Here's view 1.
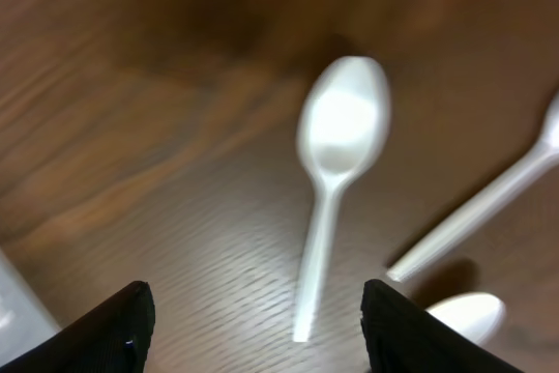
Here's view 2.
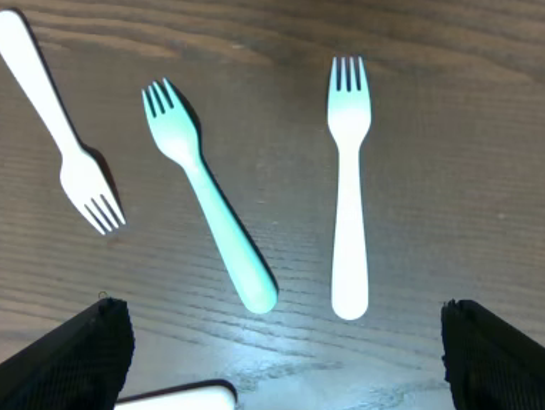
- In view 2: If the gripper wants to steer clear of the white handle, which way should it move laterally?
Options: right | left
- right
